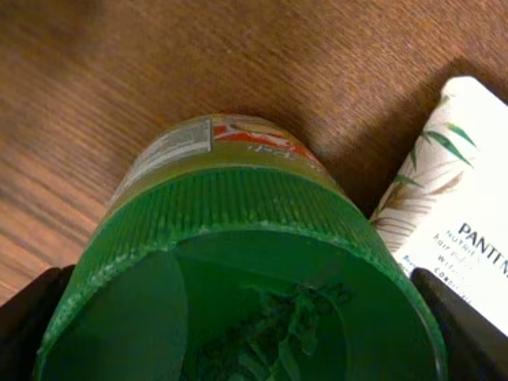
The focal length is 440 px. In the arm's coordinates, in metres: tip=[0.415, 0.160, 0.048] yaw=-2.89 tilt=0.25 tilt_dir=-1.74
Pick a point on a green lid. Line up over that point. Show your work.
Green lid: pixel (239, 284)
Going straight down, the gripper lands at: (225, 269)
Error right in the picture ≈ 0.003 m
Error up in the picture ≈ -0.004 m
Picture right, in the arm's axes = (cos(yaw), sin(yaw)) = (cos(-2.89), sin(-2.89)) = (-0.969, -0.249)
Picture up, in the arm's axes = (-sin(yaw), cos(yaw)) = (0.249, -0.969)
Move = error right × picture right + error up × picture up = 0.003 × (-0.969, -0.249) + (-0.004) × (0.249, -0.969) = (-0.004, 0.003) m
Goal = tip + move = (0.415, 0.160) + (-0.004, 0.003) = (0.411, 0.163) m
Distance to move = √((-0.004)² + 0.003²) = 0.005 m
Lined up before moving (within 0.02 m)? 0.005 < 0.02, so yes
